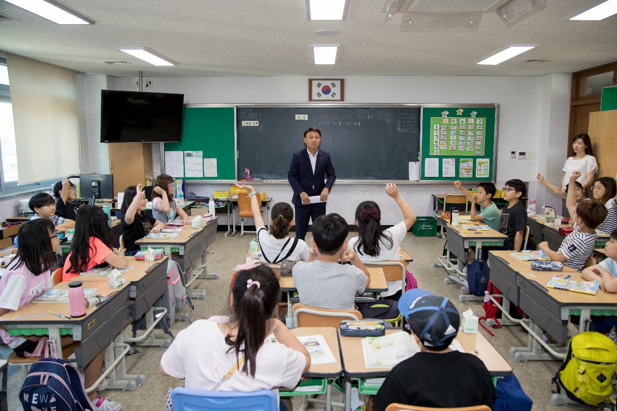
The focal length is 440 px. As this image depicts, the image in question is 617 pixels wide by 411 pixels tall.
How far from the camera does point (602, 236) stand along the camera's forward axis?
4.59 meters

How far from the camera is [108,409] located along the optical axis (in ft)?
9.05

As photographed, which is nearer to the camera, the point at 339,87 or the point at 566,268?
the point at 566,268

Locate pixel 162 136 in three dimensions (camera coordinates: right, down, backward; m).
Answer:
(-2.46, -1.17, -7.40)

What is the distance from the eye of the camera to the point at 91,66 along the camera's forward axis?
670cm

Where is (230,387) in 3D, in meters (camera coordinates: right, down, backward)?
(-0.29, 0.67, -1.63)

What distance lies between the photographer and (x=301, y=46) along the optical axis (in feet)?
16.6

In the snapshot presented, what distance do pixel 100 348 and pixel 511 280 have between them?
2971 mm

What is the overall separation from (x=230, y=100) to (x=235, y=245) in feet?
8.46

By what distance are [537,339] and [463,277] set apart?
190cm

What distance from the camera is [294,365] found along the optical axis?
174 centimetres

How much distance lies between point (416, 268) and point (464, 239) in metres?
1.44

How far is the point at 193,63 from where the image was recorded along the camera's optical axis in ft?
20.8

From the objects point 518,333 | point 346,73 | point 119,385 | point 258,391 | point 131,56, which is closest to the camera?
point 258,391

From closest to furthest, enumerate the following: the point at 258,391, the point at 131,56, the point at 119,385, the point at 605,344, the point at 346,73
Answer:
the point at 258,391 < the point at 605,344 < the point at 119,385 < the point at 131,56 < the point at 346,73

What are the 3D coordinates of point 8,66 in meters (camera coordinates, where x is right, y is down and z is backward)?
(-3.83, -1.78, -5.63)

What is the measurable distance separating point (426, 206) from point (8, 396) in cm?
658

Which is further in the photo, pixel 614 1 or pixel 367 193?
pixel 367 193

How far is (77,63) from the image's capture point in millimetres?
6438

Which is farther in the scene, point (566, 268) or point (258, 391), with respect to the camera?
point (566, 268)

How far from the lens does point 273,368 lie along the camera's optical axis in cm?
167

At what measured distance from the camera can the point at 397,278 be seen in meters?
3.38

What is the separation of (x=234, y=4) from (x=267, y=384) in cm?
295
